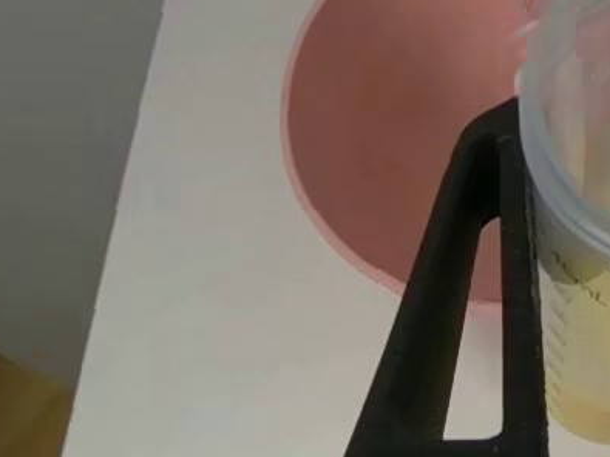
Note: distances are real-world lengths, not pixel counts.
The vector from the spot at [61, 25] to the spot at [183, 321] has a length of 211 mm.
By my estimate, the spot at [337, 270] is 365 mm from the camera.
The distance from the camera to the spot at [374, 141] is 334 mm.
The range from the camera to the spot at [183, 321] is 381 mm.
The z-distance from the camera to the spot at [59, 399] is 1380 mm.
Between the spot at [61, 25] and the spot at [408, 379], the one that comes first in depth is the spot at [408, 379].
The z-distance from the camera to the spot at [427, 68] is 346 mm.
